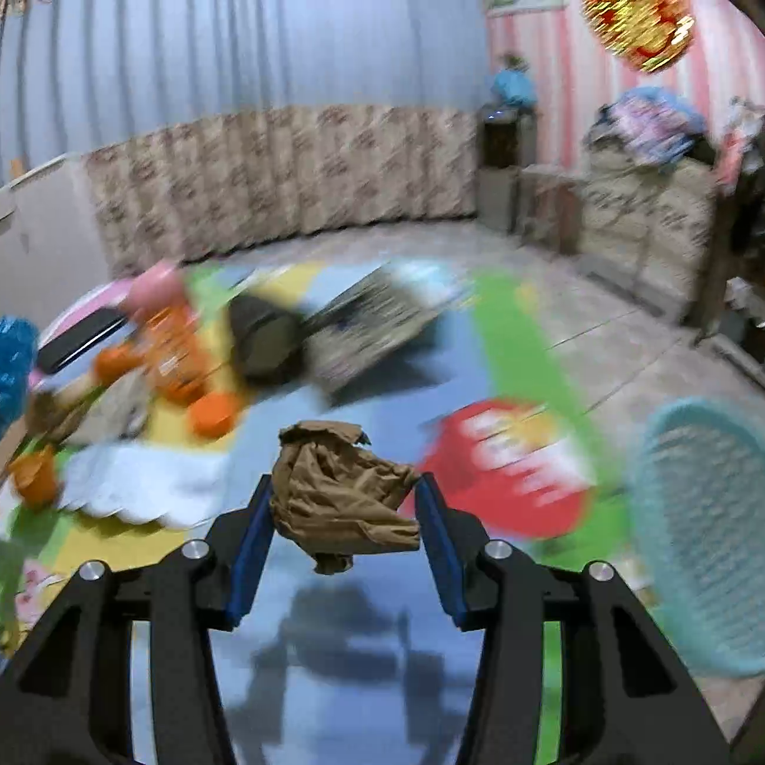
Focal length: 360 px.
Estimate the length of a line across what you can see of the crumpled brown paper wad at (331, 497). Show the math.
Real size ≈ 4.2 cm
Opposite edges: (270, 497), (406, 497)
Size in the image = 406 - 270 = 136 px
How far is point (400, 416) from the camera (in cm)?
25.8
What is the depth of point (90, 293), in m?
0.525
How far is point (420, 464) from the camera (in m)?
0.223
